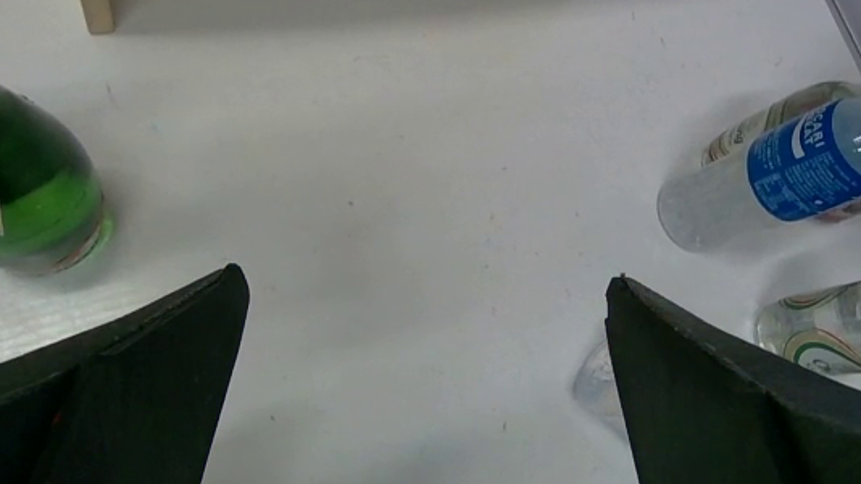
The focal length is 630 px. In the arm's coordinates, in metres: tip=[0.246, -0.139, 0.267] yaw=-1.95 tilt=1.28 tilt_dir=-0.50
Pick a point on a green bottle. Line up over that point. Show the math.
Green bottle: pixel (20, 204)
Going straight down, the gripper lands at: (275, 387)
Offset right in the image: about -0.123 m
Offset up in the image: about 0.055 m
Image right, in the arm's axes = (cos(yaw), sin(yaw)) = (cos(-1.95), sin(-1.95)) = (-0.370, -0.929)
Image up, in the arm's axes = (-sin(yaw), cos(yaw)) = (0.929, -0.370)
Move = offset right * image right + offset up * image up = -0.123 * (-0.370, -0.929) + 0.055 * (0.929, -0.370) = (0.097, 0.094) m
Target = tip + move = (0.246, -0.139) + (0.097, 0.094) = (0.343, -0.045) m
Distance to move = sqrt(0.097^2 + 0.094^2) = 0.135 m
Lined up already (within 0.02 m)? 0.135 >= 0.02, so no
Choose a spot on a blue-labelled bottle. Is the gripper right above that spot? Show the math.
Blue-labelled bottle: pixel (844, 150)
Going straight down, the gripper lands at: (275, 387)
Offset right in the image: about 0.295 m
Offset up in the image: about 0.137 m
Image right, in the arm's axes = (cos(yaw), sin(yaw)) = (cos(-1.95), sin(-1.95)) = (-0.370, -0.929)
Image up, in the arm's axes = (-sin(yaw), cos(yaw)) = (0.929, -0.370)
Move = offset right * image right + offset up * image up = 0.295 * (-0.370, -0.929) + 0.137 * (0.929, -0.370) = (0.018, -0.325) m
Target = tip + move = (0.246, -0.139) + (0.018, -0.325) = (0.264, -0.464) m
Distance to move = sqrt(0.018^2 + (-0.325)^2) = 0.325 m
Lined up (within 0.02 m)? 0.325 >= 0.02, so no
